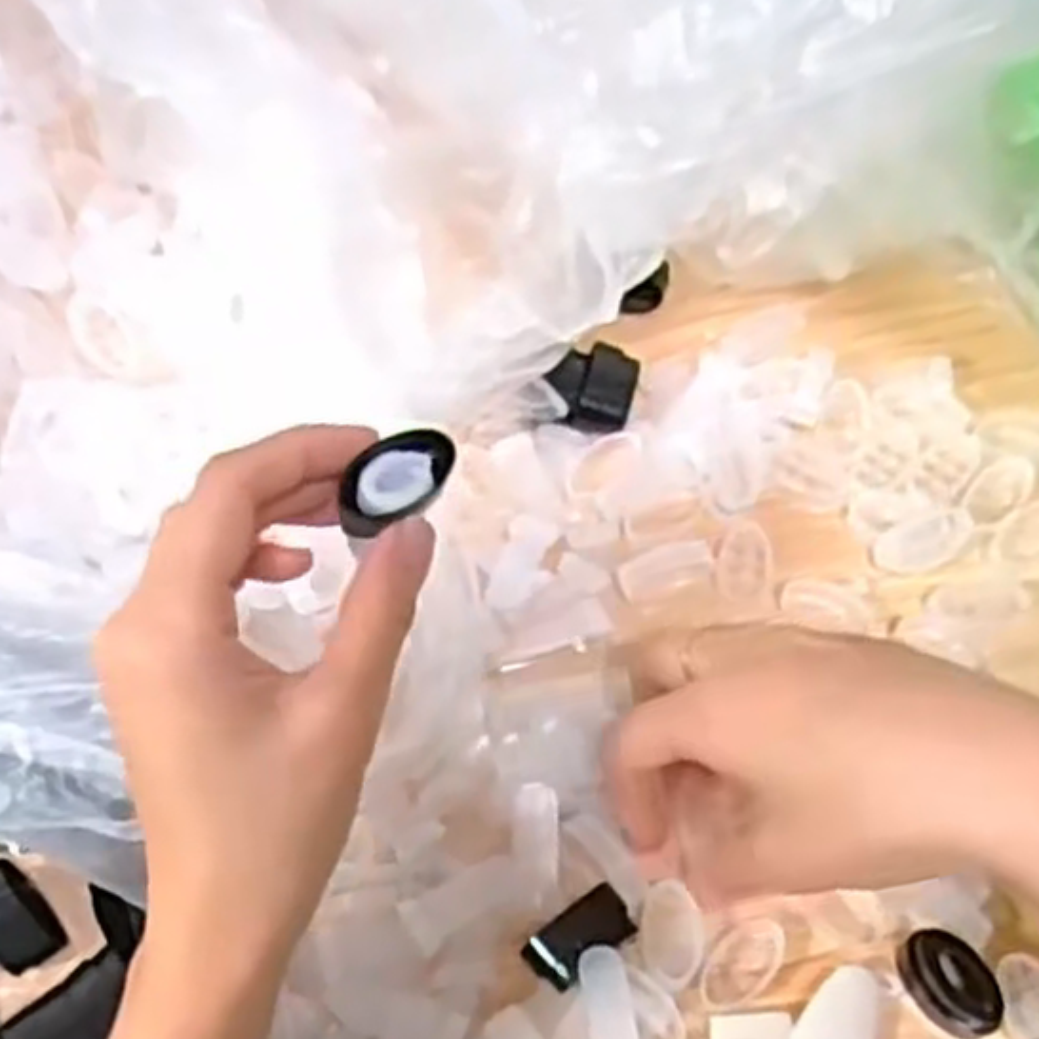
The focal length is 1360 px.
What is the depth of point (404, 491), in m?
0.349
